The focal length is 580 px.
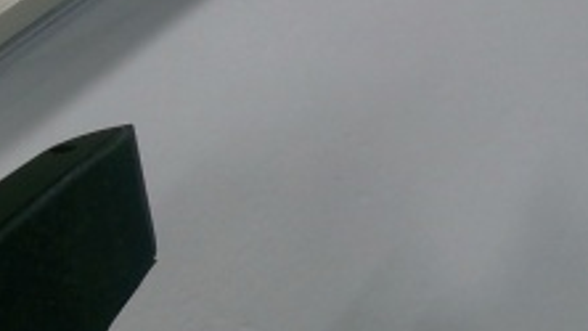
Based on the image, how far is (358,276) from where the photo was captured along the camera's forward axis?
148 millimetres

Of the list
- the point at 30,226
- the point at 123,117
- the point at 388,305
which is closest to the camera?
the point at 30,226

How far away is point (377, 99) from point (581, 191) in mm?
67

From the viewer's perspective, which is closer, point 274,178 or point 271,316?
point 271,316

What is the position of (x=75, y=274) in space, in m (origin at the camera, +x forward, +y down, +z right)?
(0.080, 0.014, -0.028)

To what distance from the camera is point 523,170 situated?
0.501ft

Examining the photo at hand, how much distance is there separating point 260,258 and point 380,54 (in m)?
0.079

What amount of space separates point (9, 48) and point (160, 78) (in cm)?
6.3

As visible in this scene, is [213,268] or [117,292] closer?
[117,292]

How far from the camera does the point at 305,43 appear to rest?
199 millimetres

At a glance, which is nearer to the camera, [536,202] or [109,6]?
[536,202]

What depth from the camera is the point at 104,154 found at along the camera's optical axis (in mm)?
87

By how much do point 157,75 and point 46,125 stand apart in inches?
1.54

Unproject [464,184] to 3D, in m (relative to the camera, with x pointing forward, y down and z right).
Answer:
(0.155, 0.005, 0.048)

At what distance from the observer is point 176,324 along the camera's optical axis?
15.3 cm

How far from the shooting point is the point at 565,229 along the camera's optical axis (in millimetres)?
141

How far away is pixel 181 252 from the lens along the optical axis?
6.47 inches

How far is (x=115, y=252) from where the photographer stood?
3.50 inches

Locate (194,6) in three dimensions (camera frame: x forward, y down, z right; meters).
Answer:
(0.222, -0.059, -0.036)

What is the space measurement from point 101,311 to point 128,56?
14.5 centimetres

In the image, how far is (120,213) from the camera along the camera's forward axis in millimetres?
91

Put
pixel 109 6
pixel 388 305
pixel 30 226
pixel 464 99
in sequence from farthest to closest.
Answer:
pixel 109 6
pixel 464 99
pixel 388 305
pixel 30 226

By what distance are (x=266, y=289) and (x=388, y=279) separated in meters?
0.032
